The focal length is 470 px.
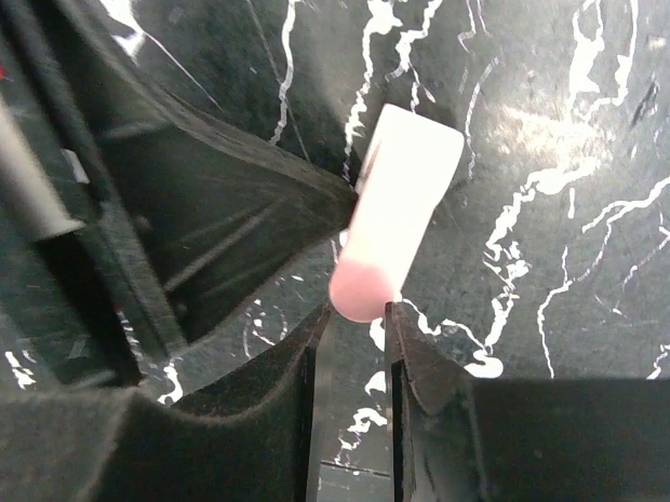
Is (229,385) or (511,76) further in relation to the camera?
(511,76)

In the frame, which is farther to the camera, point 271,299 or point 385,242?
point 271,299

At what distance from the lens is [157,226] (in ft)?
0.405

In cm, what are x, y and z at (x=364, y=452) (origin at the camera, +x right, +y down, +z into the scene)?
(1.8, 11.8, 27.0)

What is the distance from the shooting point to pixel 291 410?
0.088 metres

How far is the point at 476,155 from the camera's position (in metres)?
0.164

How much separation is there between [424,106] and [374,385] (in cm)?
14.3

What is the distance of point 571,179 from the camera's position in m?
0.161

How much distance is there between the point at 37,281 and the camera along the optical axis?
92 millimetres

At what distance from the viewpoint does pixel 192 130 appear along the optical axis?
0.361 feet

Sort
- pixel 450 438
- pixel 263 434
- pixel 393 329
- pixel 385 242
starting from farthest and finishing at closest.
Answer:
pixel 385 242 > pixel 393 329 > pixel 263 434 > pixel 450 438

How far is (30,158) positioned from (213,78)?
97 mm

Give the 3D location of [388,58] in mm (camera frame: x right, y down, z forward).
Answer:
(18, -63, 154)

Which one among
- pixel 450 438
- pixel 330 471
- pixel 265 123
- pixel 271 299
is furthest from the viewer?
pixel 330 471

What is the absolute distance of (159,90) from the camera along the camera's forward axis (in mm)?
103

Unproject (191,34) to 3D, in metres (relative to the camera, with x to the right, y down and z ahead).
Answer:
(-0.048, -0.073, 0.164)

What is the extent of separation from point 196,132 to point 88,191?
0.027 meters

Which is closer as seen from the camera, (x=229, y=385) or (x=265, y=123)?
(x=229, y=385)

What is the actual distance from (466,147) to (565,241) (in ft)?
0.180

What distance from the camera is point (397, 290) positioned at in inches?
6.00

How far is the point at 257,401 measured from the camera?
0.073 meters

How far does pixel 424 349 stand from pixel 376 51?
0.102m

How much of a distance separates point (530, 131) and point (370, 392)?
0.151 meters
